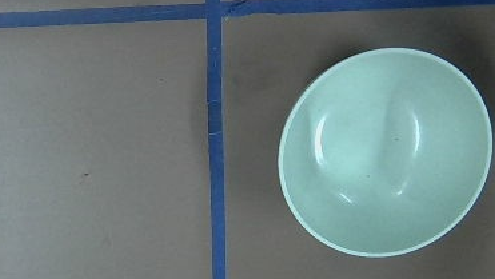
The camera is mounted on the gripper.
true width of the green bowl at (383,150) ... 5 in.
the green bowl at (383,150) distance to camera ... 17 in.
